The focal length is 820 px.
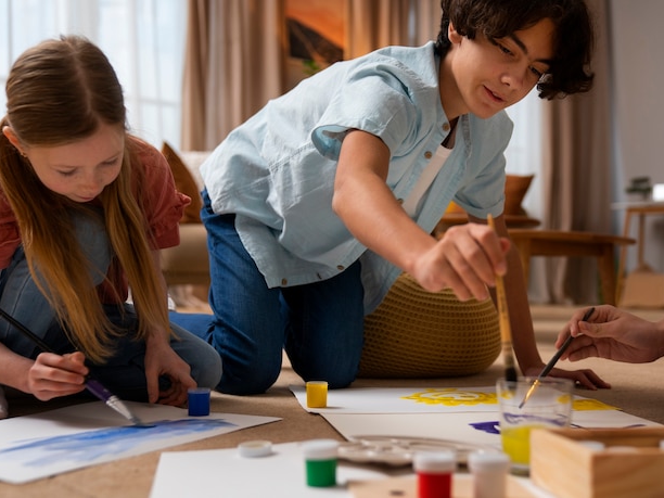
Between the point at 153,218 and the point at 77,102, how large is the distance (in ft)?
1.01

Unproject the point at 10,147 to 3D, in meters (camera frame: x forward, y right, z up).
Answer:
(1.26, -0.49, 0.16)

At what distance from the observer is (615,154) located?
17.5 ft

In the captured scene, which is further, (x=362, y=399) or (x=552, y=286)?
(x=552, y=286)

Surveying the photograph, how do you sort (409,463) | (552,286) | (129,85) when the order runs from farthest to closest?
(552,286), (129,85), (409,463)

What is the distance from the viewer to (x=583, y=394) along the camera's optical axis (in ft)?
5.06

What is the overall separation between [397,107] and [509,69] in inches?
8.0

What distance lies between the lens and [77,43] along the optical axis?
4.04 ft

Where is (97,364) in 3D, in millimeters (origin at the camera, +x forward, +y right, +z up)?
(1402, -401, -196)

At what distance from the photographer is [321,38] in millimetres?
4691

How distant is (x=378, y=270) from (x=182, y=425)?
0.70 m

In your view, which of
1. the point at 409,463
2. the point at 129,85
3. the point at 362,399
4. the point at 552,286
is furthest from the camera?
the point at 552,286

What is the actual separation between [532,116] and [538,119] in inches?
1.8

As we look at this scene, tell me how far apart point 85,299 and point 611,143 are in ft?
15.2

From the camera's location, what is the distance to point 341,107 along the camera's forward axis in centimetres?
121

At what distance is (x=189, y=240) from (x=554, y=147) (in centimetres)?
297

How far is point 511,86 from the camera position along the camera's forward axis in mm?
1284

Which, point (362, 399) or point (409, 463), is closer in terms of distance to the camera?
point (409, 463)

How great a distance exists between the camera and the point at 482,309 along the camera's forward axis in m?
1.90

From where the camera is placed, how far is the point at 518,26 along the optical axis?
4.08 feet

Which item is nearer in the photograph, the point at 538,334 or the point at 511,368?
the point at 511,368

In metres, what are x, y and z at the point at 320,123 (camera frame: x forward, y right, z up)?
(1.21, -0.02, 0.19)

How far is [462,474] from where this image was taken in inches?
34.8
